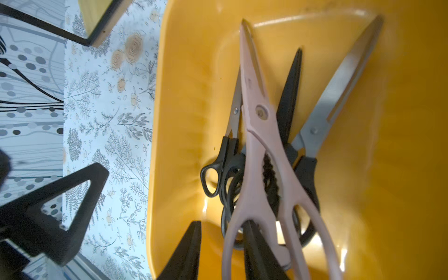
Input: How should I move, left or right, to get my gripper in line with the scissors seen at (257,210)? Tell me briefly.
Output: Right, judging by the image.
